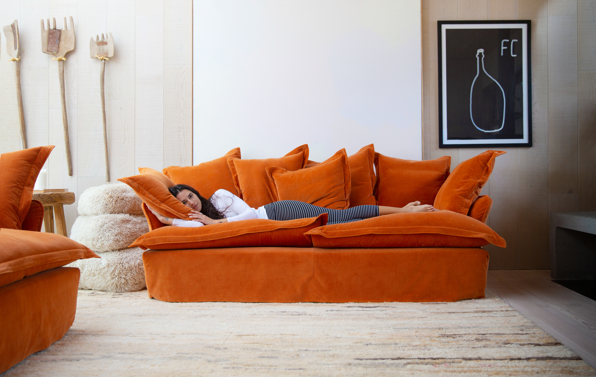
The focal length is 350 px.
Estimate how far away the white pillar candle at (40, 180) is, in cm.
253.9
